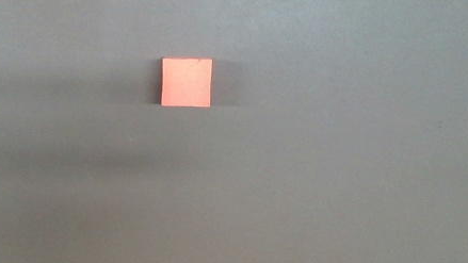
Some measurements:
How wide is the small matte orange foam-like cube located at (186, 88) from the gripper's point of view? Use a full sentence.
The small matte orange foam-like cube located at (186, 88) is approximately 60 mm in width.
